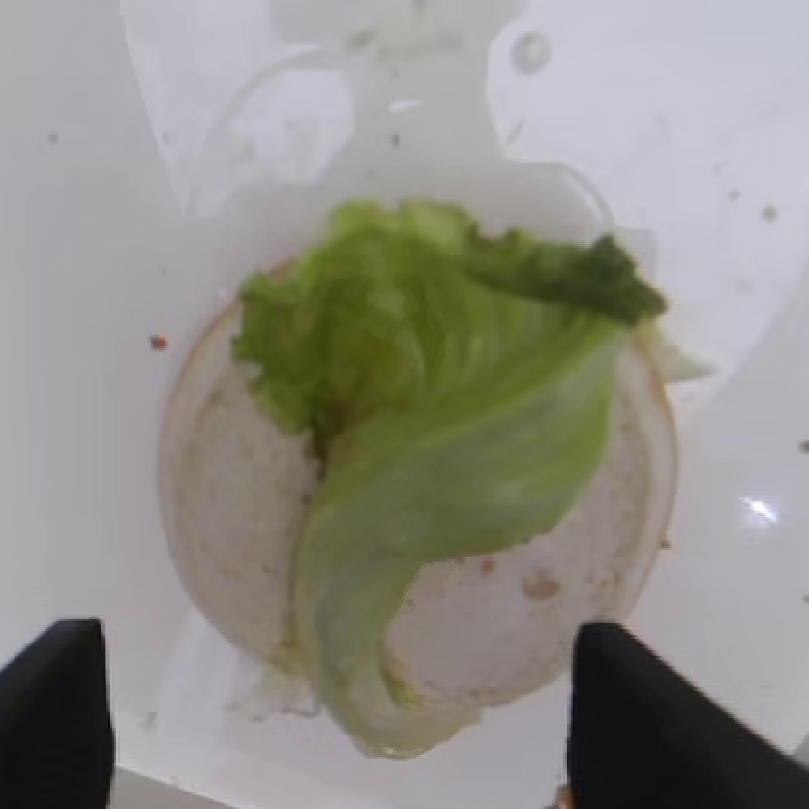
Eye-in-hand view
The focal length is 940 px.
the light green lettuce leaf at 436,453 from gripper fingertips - 1.8in.
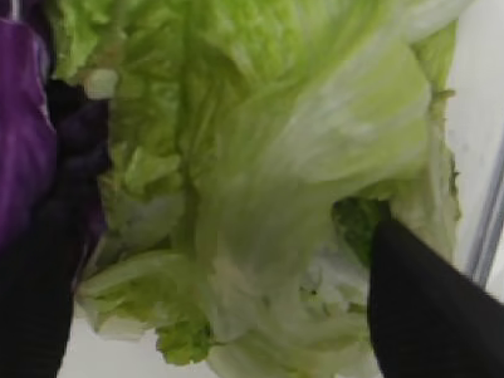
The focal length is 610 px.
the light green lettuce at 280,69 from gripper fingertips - 1.7in.
